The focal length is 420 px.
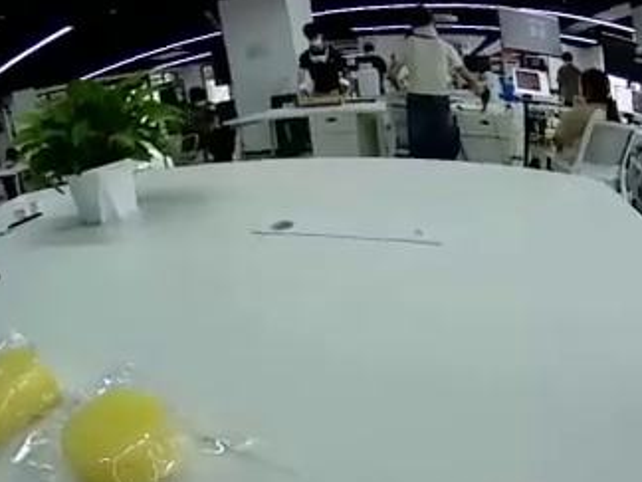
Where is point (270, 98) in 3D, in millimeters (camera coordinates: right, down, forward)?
(-628, -2036, 5659)

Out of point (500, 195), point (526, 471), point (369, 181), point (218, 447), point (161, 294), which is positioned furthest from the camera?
point (369, 181)

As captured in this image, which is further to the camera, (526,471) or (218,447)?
(218,447)

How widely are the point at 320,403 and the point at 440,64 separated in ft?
8.981

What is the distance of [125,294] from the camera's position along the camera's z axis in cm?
48.9

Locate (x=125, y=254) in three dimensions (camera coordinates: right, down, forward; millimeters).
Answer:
(-317, 15, 632)

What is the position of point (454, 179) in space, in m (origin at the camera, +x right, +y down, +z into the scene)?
(0.301, -0.145, 0.900)

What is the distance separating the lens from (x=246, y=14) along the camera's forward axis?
5.307 meters

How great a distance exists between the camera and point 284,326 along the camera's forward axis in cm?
39.6

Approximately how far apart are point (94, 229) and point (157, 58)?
6.129 meters

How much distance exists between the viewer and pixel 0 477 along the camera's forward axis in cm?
20.9

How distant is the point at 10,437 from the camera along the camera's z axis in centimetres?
25.2

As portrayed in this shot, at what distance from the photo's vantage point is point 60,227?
2.926 ft

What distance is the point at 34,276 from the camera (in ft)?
1.965

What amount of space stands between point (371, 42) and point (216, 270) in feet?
23.601

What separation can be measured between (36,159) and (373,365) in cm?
82.8

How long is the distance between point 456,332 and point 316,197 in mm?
494

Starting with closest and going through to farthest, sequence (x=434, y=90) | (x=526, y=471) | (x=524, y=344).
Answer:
1. (x=526, y=471)
2. (x=524, y=344)
3. (x=434, y=90)

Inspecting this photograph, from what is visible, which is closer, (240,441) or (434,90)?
(240,441)

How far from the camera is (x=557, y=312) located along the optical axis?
38.8 centimetres

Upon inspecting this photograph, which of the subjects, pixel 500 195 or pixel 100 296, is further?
pixel 500 195

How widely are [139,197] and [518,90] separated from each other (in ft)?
9.932

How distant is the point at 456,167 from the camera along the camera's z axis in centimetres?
101.4
